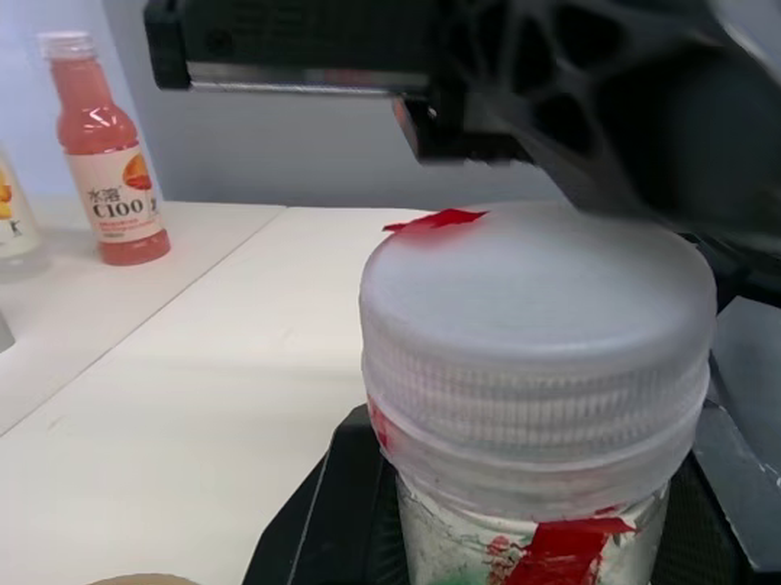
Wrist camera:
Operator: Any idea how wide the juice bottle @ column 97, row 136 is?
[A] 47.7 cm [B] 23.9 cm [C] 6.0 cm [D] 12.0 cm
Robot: C
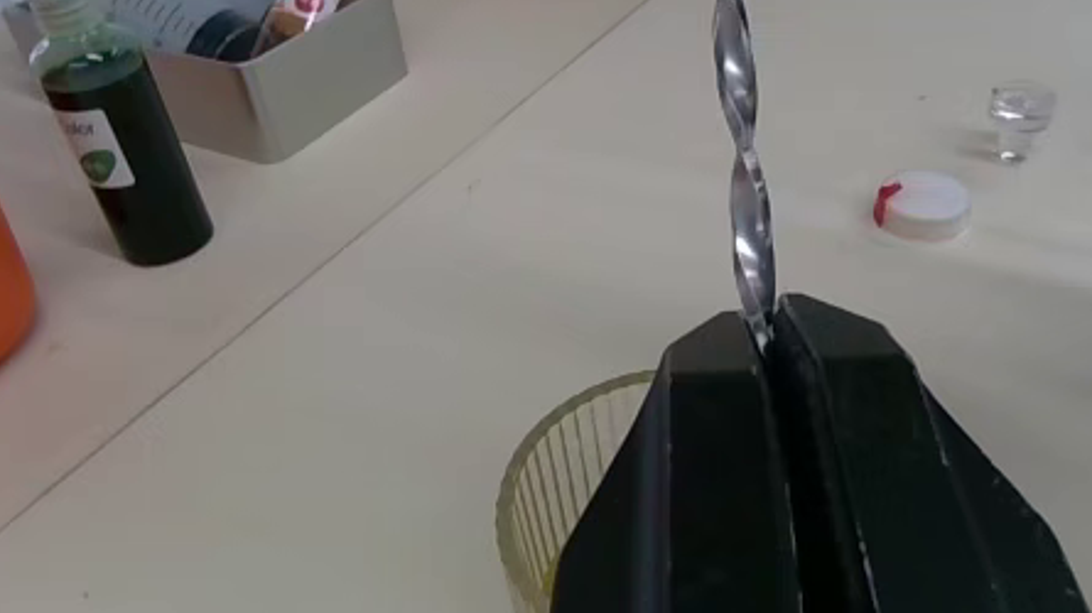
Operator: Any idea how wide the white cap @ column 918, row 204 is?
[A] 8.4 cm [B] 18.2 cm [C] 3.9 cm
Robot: C
